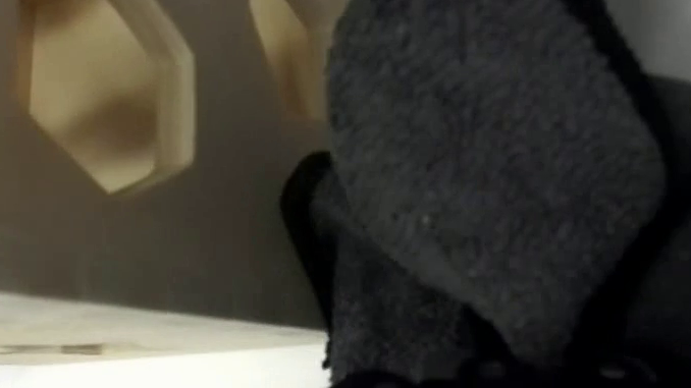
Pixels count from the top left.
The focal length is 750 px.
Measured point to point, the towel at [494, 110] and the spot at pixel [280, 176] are 55 millimeters apart.
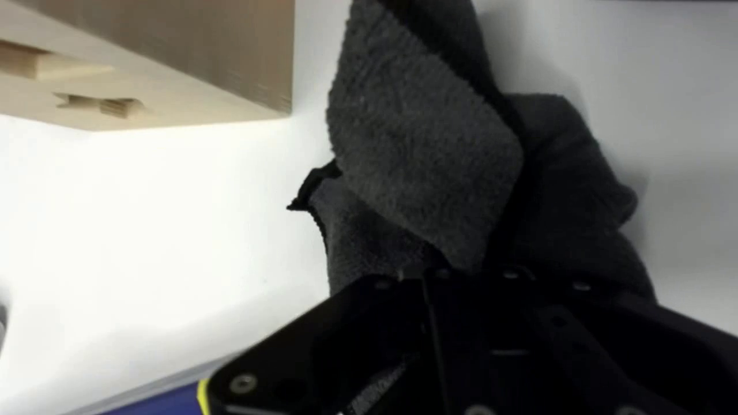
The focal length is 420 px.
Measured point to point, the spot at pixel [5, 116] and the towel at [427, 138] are 306 millimeters apart.
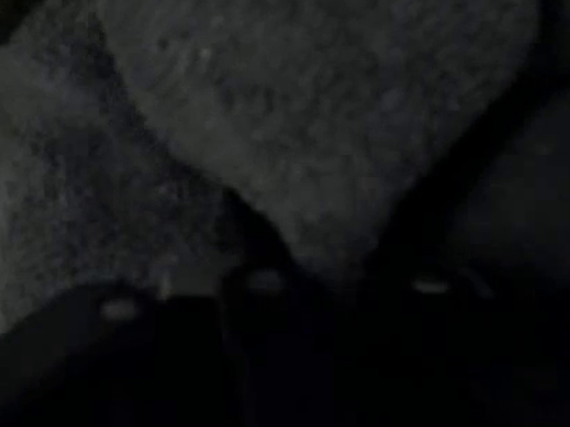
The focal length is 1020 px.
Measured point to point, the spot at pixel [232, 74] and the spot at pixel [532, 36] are 42 millimeters apart.
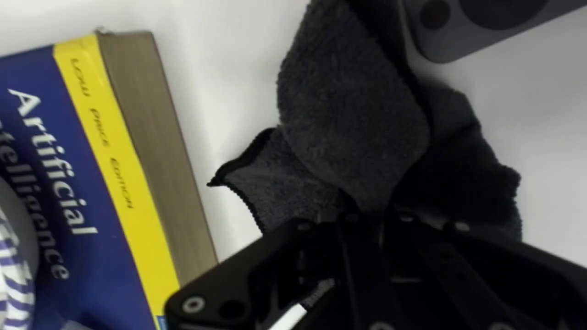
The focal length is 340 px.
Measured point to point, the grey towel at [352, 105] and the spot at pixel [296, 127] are 24 millimeters apart.
